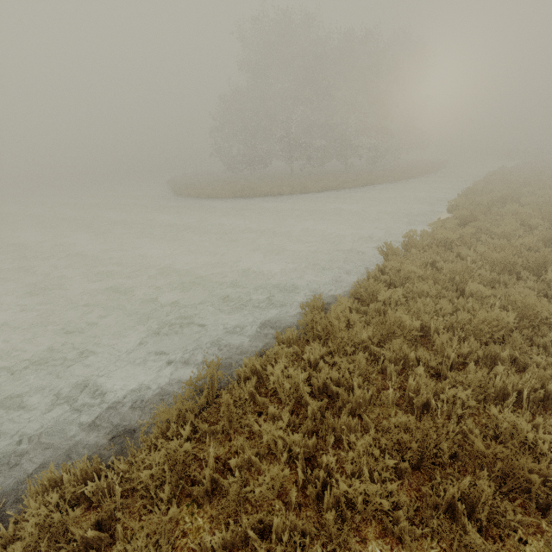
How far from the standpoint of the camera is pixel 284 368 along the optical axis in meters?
3.89

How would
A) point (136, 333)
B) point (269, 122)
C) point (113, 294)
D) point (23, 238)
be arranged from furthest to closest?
point (269, 122)
point (23, 238)
point (113, 294)
point (136, 333)

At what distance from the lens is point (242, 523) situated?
8.33 ft

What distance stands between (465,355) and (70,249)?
15182 mm

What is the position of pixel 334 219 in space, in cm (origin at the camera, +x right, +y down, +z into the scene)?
(317, -308, 1505)

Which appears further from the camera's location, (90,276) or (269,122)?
(269,122)

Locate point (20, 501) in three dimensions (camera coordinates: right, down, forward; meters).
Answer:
(-2.75, 2.42, 2.96)

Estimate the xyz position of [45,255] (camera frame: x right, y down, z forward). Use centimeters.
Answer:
(-1008, -89, 1206)

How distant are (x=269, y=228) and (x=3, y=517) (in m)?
12.5

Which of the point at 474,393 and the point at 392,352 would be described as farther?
the point at 392,352

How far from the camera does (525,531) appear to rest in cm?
244

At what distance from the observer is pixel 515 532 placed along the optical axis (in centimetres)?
243

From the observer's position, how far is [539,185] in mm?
16047

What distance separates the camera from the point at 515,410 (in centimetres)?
353

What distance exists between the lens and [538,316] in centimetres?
460

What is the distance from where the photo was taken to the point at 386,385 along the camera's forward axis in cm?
402

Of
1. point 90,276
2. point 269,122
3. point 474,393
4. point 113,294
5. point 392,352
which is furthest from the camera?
point 269,122

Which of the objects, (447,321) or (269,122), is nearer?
(447,321)

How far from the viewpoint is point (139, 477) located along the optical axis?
8.35ft

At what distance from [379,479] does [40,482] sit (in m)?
3.41

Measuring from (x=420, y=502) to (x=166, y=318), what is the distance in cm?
576
